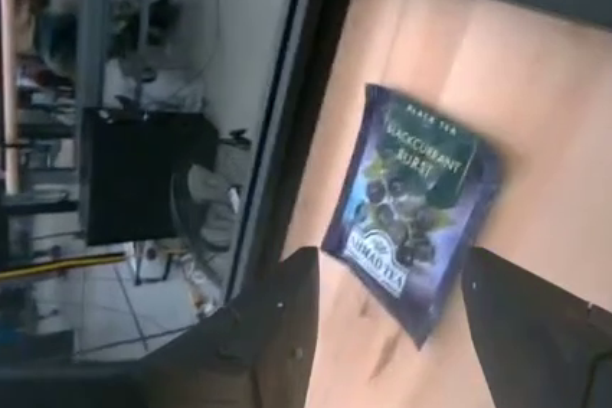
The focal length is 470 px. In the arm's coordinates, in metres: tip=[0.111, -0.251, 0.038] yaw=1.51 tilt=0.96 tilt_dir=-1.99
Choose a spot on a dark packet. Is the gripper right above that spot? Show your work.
Dark packet: pixel (424, 175)
Spot straight below the gripper: (513, 244)
Gap right in the image ≈ -0.033 m
Gap up in the image ≈ 0.020 m
Image right, in the arm's axes = (cos(yaw), sin(yaw)) = (cos(1.51), sin(1.51)) = (0.061, 0.998)
Image up, in the arm's axes = (-sin(yaw), cos(yaw)) = (-0.998, 0.061)
Move = gap right · image right + gap up · image up = -0.033 · (0.061, 0.998) + 0.020 · (-0.998, 0.061) = (-0.022, -0.032) m
New position = tip + move = (0.111, -0.251) + (-0.022, -0.032) = (0.089, -0.283) m
Distance to move = √((-0.022)² + (-0.032)²) = 0.039 m
Lined up (within 0.02 m)? 0.039 ≥ 0.02, so no
